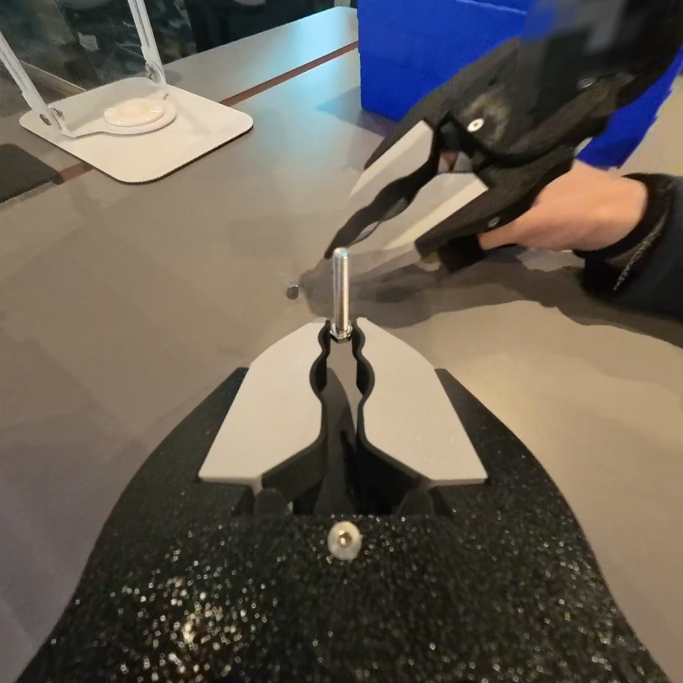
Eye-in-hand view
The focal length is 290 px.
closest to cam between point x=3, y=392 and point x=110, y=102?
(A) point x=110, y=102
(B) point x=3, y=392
B
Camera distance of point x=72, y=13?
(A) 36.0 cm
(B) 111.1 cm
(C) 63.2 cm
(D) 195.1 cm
D
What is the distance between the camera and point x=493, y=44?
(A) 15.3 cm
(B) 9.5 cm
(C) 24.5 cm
C
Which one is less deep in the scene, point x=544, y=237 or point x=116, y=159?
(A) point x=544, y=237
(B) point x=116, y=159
A
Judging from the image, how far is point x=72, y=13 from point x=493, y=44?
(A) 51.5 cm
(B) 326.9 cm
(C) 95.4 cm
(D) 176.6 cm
B
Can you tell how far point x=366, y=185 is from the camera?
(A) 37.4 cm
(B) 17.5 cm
B
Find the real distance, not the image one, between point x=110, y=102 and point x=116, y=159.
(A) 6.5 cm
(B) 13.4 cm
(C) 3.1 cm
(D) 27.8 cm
B
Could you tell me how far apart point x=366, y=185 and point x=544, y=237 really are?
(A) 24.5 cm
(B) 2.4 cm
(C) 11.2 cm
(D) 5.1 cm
C
